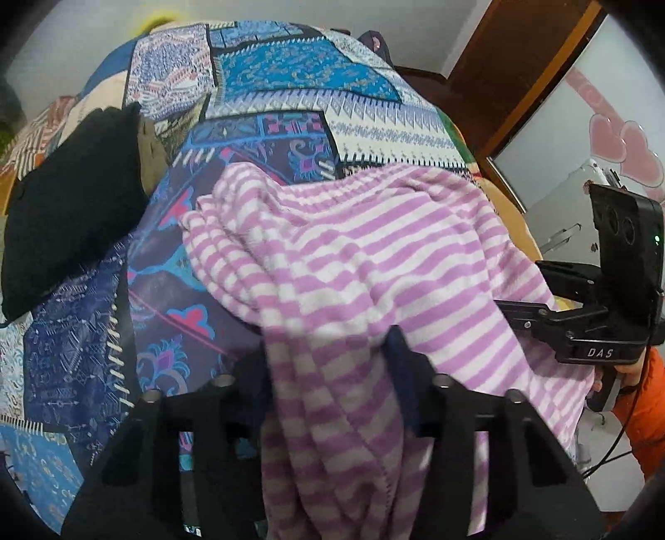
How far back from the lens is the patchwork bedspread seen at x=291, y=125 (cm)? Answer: 22.1 cm.
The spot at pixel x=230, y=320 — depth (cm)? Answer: 15.0 cm.
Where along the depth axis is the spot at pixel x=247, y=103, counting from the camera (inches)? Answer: 8.4 in.
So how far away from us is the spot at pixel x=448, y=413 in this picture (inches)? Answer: 2.4 in.
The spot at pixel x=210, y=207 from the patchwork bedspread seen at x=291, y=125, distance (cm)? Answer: 13.2 cm.
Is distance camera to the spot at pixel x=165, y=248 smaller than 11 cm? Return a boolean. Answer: False
